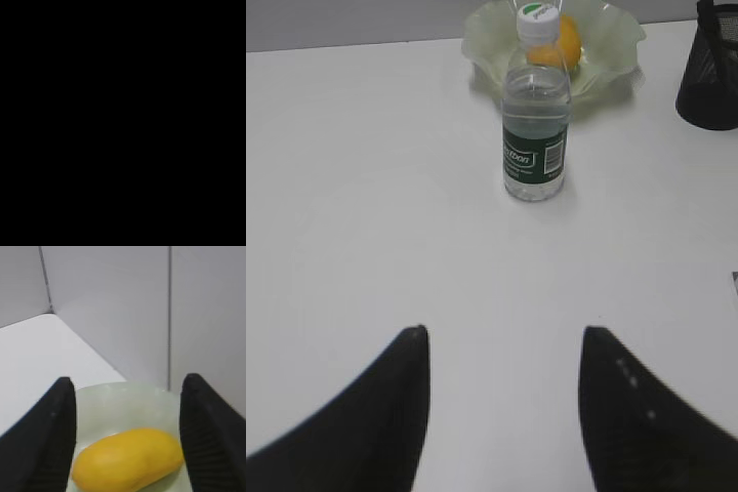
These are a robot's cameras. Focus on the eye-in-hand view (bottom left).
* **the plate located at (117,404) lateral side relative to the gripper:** left
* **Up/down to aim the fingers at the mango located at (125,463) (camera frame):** down
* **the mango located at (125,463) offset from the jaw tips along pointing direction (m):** 0.177
